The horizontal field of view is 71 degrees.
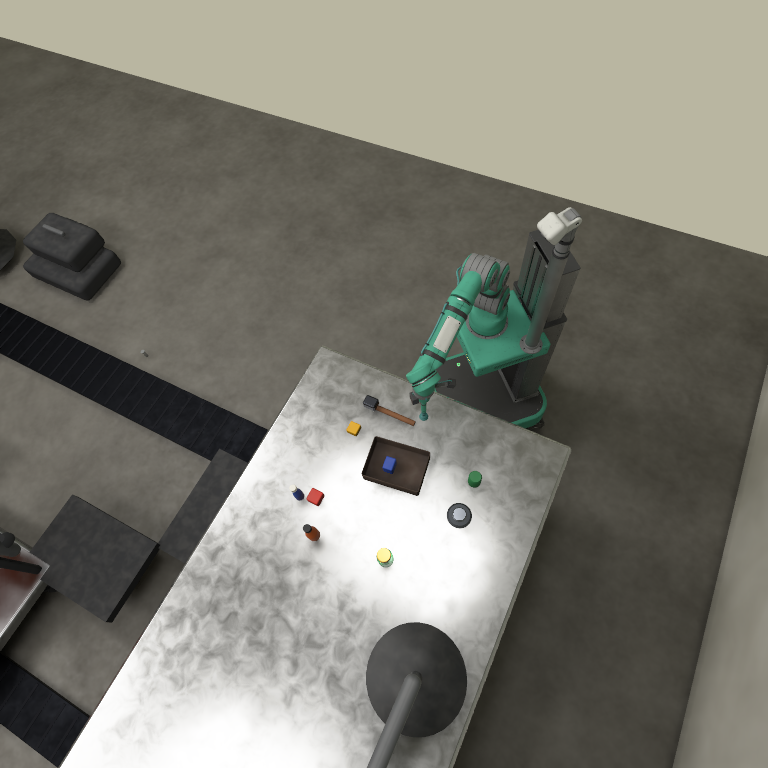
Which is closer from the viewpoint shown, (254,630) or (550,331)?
(254,630)

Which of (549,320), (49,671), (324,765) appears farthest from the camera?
(49,671)

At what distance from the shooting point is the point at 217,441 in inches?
120.87

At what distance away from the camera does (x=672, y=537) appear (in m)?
2.670

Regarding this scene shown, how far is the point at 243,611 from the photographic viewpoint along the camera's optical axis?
1.837 m

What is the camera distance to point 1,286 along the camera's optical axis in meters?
3.764

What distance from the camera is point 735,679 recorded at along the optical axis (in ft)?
6.819

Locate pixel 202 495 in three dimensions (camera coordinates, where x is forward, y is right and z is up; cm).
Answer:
(276.9, -94.0, -57.8)

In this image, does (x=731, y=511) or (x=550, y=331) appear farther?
(x=731, y=511)

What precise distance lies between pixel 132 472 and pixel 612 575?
8.636ft

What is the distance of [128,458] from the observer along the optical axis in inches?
122.11

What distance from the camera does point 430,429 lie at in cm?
207.5

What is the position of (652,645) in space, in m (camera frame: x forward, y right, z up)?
(2.470, 1.241, -1.209)

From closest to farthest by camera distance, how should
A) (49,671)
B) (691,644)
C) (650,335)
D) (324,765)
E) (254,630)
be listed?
(324,765)
(254,630)
(691,644)
(49,671)
(650,335)

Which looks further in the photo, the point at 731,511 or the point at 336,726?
the point at 731,511

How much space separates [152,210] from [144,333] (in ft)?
3.572

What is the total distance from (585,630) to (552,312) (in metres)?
1.531

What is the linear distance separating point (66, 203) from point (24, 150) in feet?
2.704

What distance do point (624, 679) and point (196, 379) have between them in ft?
9.094

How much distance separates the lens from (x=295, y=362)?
10.809 ft

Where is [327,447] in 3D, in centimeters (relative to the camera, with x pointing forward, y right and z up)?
(207.6, -22.0, -24.7)

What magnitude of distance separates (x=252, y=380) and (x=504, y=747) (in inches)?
90.02

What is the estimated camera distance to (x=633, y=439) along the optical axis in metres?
2.907
